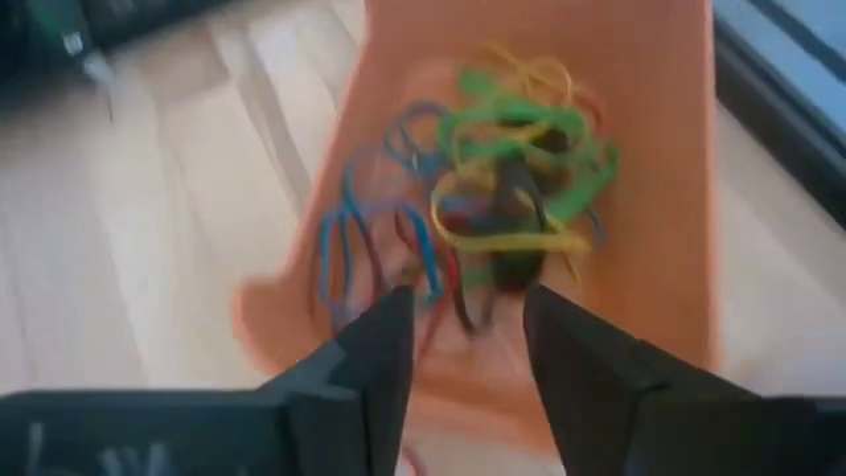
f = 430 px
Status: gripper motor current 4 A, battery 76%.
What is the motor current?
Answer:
The gripper motor current is 4 A.
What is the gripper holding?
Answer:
Nothing
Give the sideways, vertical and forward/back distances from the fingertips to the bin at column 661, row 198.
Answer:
That's 8.1 cm right, 1.2 cm up and 6.2 cm forward.
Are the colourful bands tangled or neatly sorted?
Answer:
Loosely tangled together
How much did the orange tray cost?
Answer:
Can't tell from the photo
